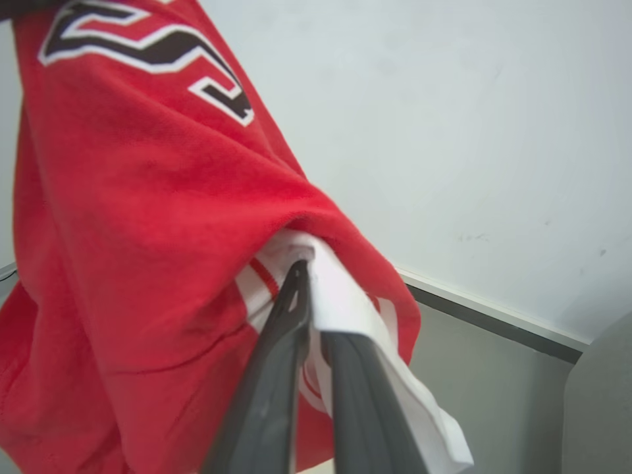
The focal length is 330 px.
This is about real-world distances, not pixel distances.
the spot at (x=514, y=111) distance from the spot at (x=384, y=236) ... 32.3 cm.
the spot at (x=468, y=95) observed depth ... 48.1 cm.
the spot at (x=523, y=452) depth ... 45.4 cm.
